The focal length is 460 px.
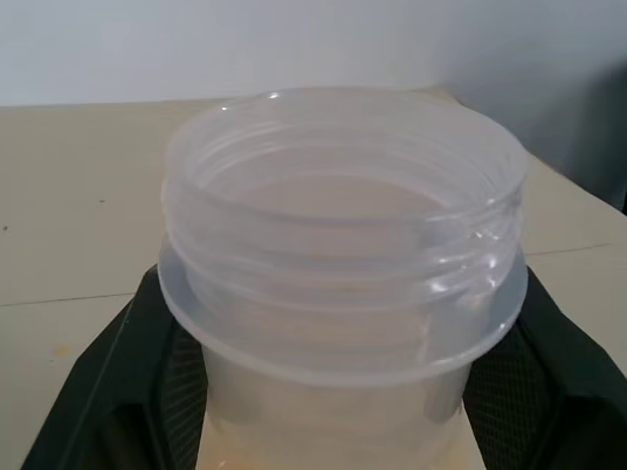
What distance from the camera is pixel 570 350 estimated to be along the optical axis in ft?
0.210

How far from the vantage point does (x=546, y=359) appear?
6.2cm

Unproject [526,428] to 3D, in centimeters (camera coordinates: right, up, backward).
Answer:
(3.0, -2.7, -6.4)

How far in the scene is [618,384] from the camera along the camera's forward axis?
0.061 m

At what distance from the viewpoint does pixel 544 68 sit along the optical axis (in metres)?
0.760

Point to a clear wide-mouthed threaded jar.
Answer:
[340, 265]

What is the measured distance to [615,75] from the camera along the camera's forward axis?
777 millimetres

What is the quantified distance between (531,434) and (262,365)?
0.038 metres

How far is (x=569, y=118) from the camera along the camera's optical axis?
31.26 inches

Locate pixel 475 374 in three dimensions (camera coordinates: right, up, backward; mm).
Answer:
(26, -22, -74)

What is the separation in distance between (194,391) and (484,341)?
0.043 metres

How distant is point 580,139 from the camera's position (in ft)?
2.654

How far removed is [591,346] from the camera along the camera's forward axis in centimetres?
6.5

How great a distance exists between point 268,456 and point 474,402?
0.113 feet

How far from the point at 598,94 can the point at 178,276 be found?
2.991ft
